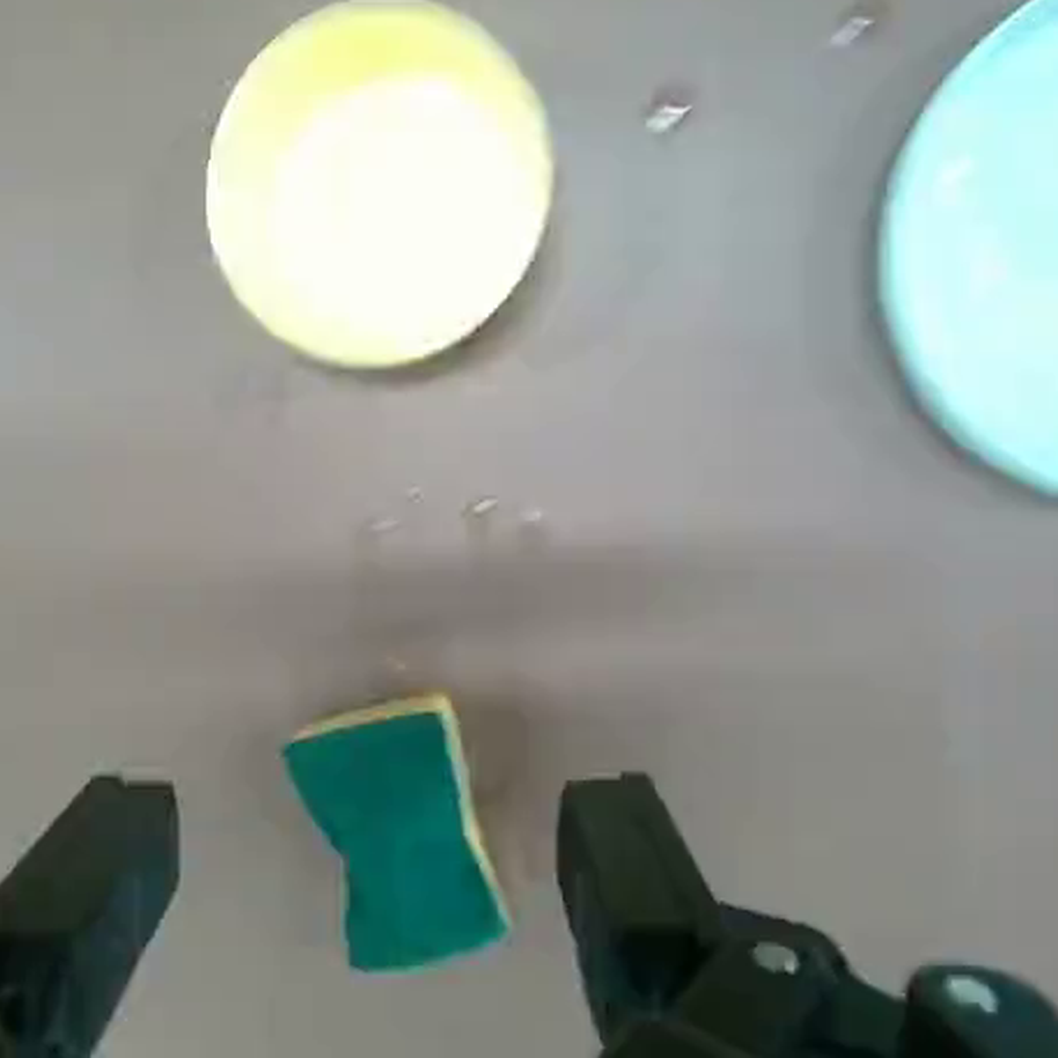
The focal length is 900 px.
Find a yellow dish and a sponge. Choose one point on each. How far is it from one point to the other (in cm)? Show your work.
Yellow dish: pixel (380, 179), depth ~ 34.6 cm
Sponge: pixel (394, 832), depth ~ 35.8 cm
Difference in the image plane ~ 25.7 cm
Depth difference = 35.8 - 34.6 = 1.2 cm
Straight-line distance = sqrt(difference in the image plane**2 + depth difference**2) = sqrt(25.7**2 + 1.2**2) = 25.7 cm
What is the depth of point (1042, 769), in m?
0.347
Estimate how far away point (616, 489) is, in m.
0.355
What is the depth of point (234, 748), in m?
0.392
